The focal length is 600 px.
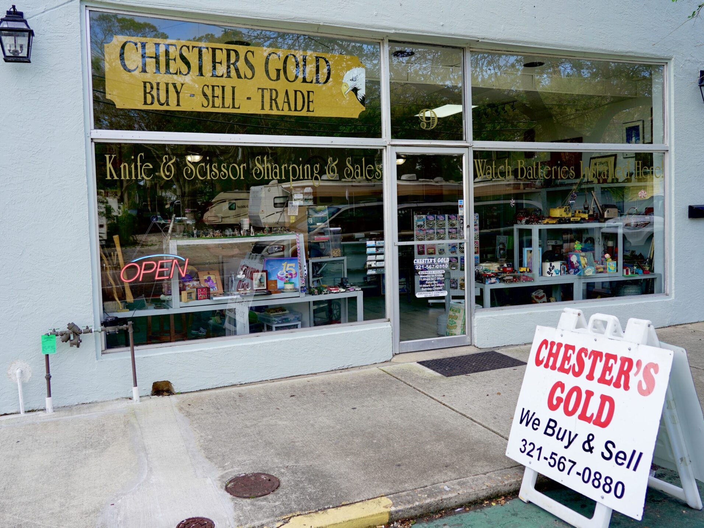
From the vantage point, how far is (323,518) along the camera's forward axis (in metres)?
3.35

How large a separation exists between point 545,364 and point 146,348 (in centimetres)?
356

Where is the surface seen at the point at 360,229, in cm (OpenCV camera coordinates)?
(9, -38, 662)

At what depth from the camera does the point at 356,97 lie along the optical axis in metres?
6.44

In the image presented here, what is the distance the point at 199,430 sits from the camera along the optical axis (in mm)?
4666

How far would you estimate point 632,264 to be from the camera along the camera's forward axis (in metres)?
8.01

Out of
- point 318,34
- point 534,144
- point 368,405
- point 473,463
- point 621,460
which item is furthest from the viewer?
point 534,144

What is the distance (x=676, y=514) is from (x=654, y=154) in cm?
564

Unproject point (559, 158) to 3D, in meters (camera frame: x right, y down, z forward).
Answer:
(2.65, -1.34, 7.63)

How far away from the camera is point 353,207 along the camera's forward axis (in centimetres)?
659

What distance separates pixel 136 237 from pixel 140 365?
1.19 m

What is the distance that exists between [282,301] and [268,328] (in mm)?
341

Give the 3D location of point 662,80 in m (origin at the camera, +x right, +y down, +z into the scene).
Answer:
(4.07, -2.40, 7.84)

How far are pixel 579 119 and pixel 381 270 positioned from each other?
344 cm

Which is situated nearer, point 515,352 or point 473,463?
point 473,463

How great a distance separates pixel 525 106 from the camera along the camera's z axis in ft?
24.3

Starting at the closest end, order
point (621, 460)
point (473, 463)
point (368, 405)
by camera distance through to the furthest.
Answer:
point (621, 460) < point (473, 463) < point (368, 405)

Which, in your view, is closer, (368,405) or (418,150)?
(368,405)

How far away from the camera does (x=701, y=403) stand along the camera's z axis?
511cm

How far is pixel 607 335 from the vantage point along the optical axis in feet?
11.8

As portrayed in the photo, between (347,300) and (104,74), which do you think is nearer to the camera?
(104,74)

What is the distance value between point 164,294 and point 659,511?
4.44 meters

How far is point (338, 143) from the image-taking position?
248 inches
